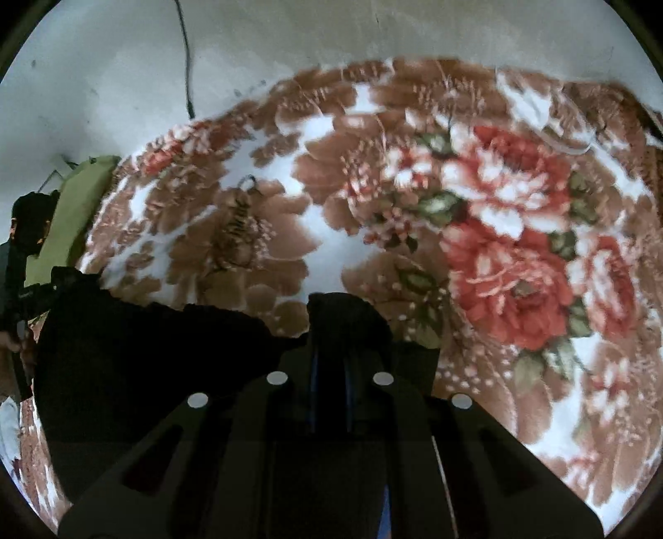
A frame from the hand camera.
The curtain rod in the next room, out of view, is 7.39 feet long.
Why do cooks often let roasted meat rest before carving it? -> Resting helps the meat hold on to its juices when it is cut.
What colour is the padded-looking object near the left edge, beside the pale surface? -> Olive green
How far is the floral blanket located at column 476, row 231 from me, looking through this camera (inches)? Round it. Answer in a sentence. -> It's 9 inches away.
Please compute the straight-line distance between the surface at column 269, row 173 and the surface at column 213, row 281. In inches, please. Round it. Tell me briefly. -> 7 inches or so.
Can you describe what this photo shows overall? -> A wide-angle view looks past a dark gripper at a flower-patterned cloth in brown, white and red. Dark fabric lies across the lower left, partly on top of the cloth. A pale surface runs along the top, and a green object sits at the left with part of another dark device and a hand near the edge.
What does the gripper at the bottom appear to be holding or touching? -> Black fabric
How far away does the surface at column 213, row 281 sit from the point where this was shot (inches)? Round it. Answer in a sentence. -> Its depth is about 10 inches.
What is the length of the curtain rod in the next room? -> 7.39 feet
